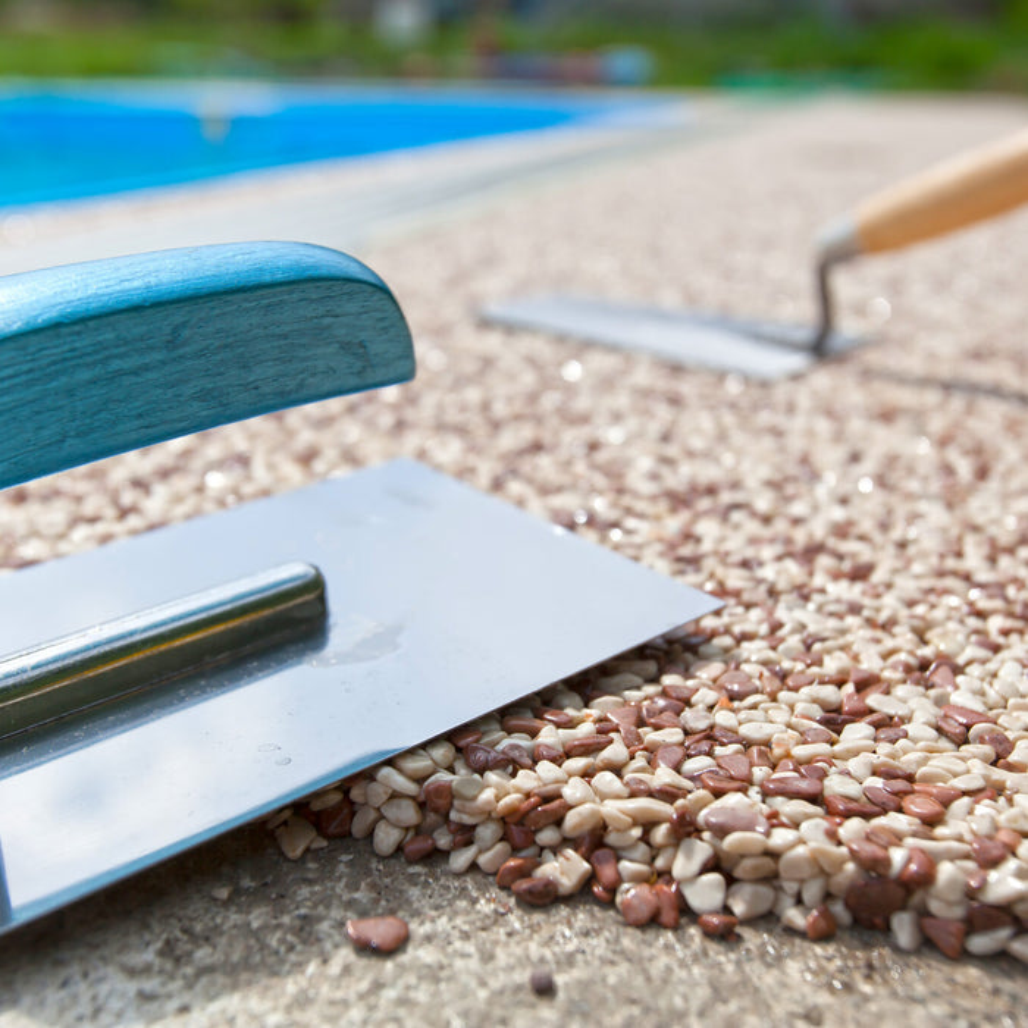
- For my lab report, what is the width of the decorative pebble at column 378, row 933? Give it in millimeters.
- about 6 millimeters
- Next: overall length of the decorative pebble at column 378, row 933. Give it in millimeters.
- about 10 millimeters
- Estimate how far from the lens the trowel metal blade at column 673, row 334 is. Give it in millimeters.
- about 551 millimeters
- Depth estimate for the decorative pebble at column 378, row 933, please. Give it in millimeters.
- about 286 millimeters
